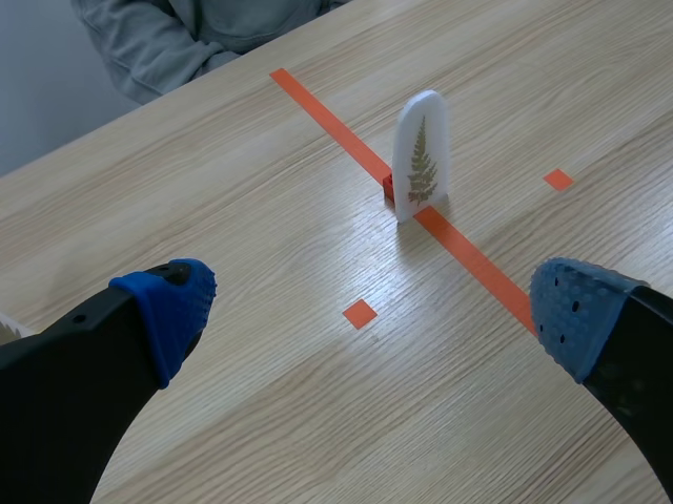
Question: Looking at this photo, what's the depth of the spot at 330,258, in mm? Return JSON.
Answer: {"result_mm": 362}

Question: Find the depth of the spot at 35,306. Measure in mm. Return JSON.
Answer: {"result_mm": 382}

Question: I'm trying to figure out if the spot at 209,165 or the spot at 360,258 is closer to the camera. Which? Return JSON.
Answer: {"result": "spot at 360,258"}

